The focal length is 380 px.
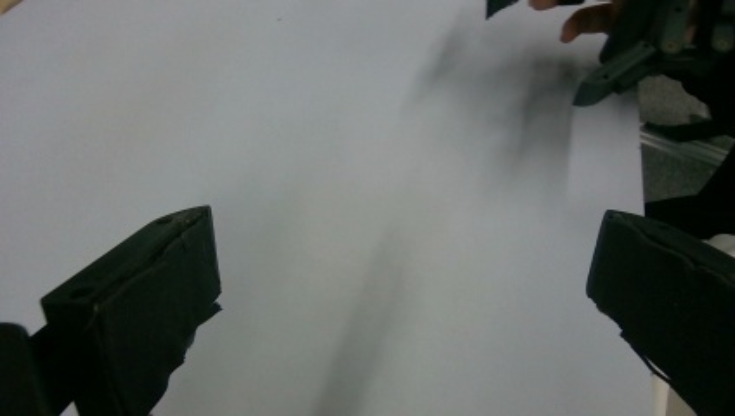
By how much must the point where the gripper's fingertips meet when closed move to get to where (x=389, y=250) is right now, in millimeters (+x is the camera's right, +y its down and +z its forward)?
(4, 18, 117)

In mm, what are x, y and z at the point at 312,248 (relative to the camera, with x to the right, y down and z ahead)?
(-33, 24, 225)

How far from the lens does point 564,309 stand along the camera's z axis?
226mm

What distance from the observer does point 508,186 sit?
266mm

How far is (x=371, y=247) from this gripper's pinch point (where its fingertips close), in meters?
0.118

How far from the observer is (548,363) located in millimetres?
210

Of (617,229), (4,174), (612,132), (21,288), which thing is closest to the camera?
(617,229)

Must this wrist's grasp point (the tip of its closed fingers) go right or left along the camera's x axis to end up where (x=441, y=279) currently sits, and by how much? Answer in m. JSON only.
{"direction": "right", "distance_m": 0.034}

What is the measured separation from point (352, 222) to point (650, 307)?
17.5cm

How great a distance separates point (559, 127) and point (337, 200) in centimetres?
19.1

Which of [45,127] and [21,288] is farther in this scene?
[45,127]

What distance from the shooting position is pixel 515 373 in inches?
8.07

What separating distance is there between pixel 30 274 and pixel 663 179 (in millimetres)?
1224

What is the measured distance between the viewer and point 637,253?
77mm

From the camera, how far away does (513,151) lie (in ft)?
0.926

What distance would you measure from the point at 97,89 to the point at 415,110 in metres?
0.227

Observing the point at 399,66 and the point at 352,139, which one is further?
the point at 399,66

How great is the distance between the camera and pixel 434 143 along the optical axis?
27.6 cm

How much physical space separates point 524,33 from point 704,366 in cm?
35.8

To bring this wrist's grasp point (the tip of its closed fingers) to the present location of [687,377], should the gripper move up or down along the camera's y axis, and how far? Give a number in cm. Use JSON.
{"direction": "down", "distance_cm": 2.3}

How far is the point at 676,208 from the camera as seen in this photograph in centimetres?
39.3

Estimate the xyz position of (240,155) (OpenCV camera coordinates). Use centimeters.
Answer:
(-8.5, -3.5, 25.0)

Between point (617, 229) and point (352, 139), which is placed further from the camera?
point (352, 139)

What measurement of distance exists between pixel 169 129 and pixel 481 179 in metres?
0.217

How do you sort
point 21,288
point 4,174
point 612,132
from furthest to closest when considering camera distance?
1. point 612,132
2. point 4,174
3. point 21,288

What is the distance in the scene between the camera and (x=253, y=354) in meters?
0.192

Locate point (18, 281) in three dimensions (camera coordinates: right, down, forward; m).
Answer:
(-0.182, 0.038, 0.195)
